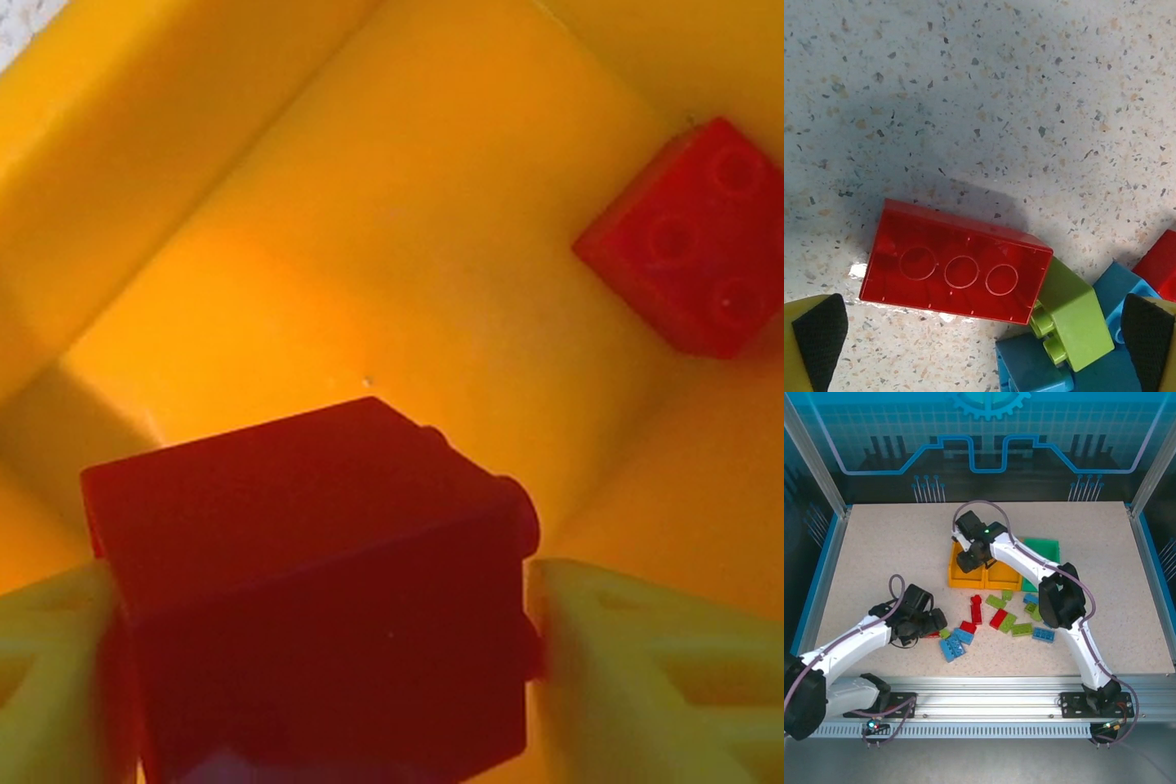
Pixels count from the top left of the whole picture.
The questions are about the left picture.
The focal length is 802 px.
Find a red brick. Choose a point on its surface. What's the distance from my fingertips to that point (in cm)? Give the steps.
Where the fingertips would meet: pixel (339, 599), depth ~ 9.3 cm
Red brick: pixel (307, 603), depth ~ 7.6 cm
Forward = object depth - fingertip depth = 7.6 - 9.3 = -1.7 cm
Right of the fingertips ~ -0.3 cm
Down from the fingertips ~ -0.6 cm
Straight-line distance = sqrt(forward**2 + right**2 + down**2) = sqrt((-1.7)**2 + (-0.3)**2 + (-0.6)**2) = 1.8 cm
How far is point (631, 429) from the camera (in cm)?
16.1
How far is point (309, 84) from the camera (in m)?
0.162
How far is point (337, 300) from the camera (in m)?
0.162
